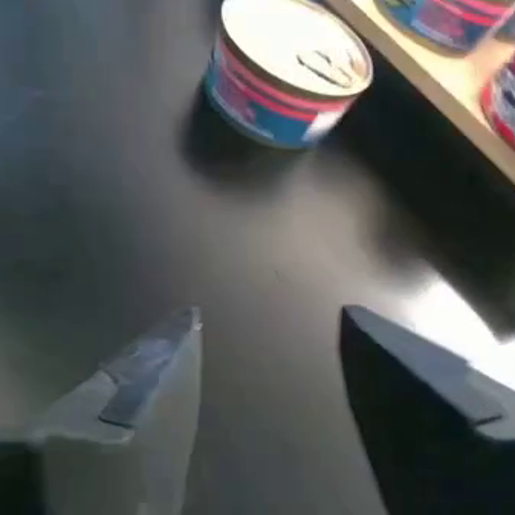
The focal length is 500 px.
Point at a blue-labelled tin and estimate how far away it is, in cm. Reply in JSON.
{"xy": [453, 2], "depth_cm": 27.6}
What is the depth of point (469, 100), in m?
0.283
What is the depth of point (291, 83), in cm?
23.5
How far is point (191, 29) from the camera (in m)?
0.307
